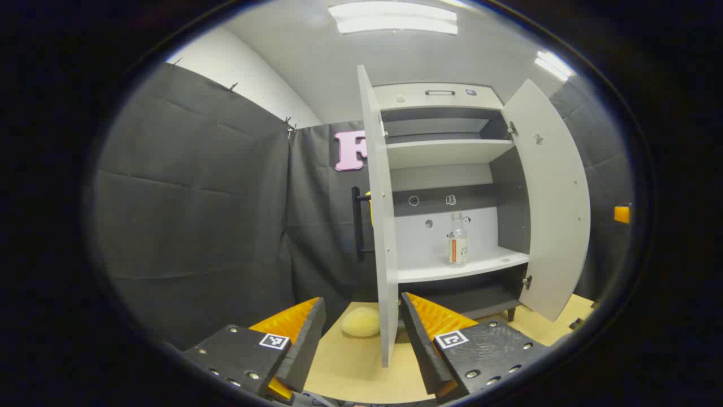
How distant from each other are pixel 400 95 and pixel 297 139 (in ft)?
1.429

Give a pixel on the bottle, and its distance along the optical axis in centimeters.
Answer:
(458, 240), 23.7 centimeters

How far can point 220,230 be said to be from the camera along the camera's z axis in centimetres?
31.2

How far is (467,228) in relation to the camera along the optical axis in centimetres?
32.9

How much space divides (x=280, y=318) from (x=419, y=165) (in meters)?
0.358

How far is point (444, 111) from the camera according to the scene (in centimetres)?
22.4

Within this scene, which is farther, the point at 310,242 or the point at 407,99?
the point at 310,242

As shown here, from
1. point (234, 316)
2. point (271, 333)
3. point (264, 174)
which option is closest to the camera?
point (271, 333)

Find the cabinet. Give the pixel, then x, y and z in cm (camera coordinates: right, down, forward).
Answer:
(447, 152), at (14.3, -10.1, 26.2)

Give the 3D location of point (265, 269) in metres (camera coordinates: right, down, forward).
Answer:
(-0.262, 0.198, 0.419)

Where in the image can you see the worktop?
(356,362)

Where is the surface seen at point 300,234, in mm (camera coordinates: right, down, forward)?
(-183, 98, 520)

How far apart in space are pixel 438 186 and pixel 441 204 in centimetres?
4.3

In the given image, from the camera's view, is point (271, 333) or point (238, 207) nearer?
point (271, 333)

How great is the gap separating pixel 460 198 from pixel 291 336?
37.8 centimetres

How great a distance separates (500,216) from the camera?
11.70 inches

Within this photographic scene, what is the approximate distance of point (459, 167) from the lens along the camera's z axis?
0.339m

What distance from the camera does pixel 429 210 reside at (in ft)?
1.152

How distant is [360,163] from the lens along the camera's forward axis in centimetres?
52.2

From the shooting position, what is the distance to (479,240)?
31.9 cm
